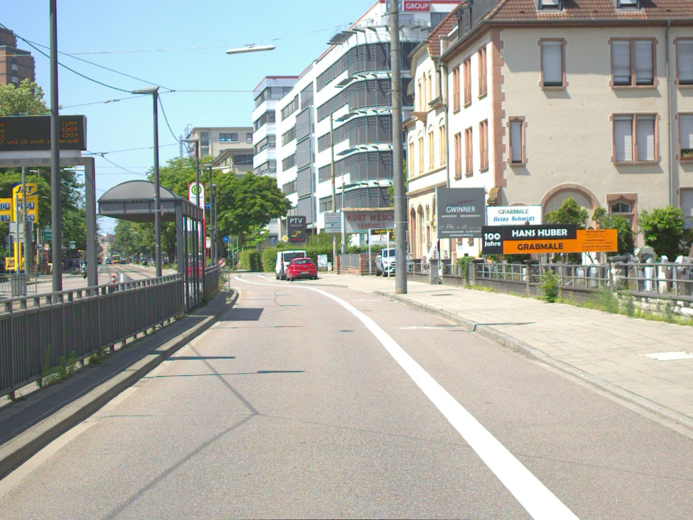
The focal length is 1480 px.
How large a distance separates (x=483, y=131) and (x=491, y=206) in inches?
275

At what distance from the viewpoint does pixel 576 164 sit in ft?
215

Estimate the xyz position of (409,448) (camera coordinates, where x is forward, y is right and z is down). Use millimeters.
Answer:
(11227, 477, 1415)

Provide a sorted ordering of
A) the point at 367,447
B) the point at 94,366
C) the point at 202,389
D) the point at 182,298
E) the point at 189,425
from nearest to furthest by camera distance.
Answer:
the point at 367,447 < the point at 189,425 < the point at 202,389 < the point at 94,366 < the point at 182,298

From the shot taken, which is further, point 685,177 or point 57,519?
point 685,177

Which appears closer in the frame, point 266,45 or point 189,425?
point 189,425

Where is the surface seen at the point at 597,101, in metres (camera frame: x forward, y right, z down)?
(65.46, 11.09, -6.94)

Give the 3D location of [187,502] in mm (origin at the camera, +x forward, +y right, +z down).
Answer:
(8922, -953, 1444)

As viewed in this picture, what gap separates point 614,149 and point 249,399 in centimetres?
5233

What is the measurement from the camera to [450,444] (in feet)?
38.1

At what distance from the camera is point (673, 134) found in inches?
2588

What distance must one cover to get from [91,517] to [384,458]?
9.47 ft

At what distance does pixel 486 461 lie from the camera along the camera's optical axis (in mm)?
10658

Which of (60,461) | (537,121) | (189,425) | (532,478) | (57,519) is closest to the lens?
(57,519)

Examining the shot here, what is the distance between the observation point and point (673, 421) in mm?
13294

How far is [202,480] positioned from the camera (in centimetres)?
970

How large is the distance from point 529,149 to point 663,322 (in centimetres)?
3939

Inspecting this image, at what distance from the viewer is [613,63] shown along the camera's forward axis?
65.5 meters

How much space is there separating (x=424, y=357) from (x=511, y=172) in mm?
44588

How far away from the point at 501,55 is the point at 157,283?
138ft

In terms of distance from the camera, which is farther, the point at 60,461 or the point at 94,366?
the point at 94,366

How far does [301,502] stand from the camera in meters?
8.86

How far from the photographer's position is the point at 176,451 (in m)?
11.1
